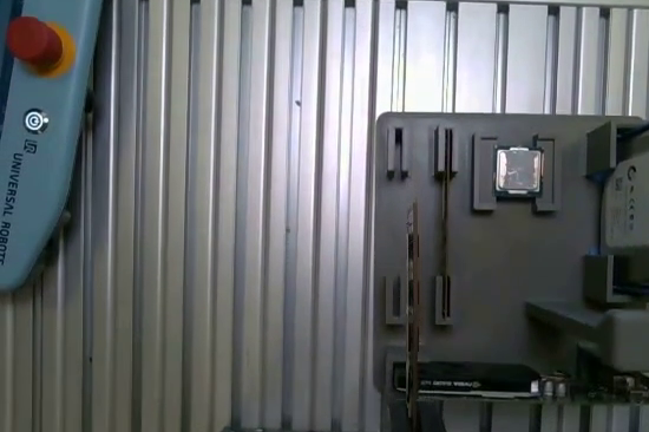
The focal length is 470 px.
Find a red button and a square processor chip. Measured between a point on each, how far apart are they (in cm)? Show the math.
Red button: at (34, 40), depth ≈ 29.5 cm
Square processor chip: at (518, 171), depth ≈ 34.0 cm
Offset across the image ≈ 33.0 cm
Depth offset = 34.0 − 29.5 = 4.5 cm
Straight-line distance = √(offset across the image² + depth offset²) = √(33.0² + 4.5²) = 33.3 cm
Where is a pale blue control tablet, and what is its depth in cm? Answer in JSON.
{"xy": [41, 161], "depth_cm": 31.8}
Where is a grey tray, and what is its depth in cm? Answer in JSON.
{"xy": [507, 280], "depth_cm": 35.4}
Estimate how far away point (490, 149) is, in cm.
34.3
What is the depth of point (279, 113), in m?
0.35
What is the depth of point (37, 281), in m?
0.36
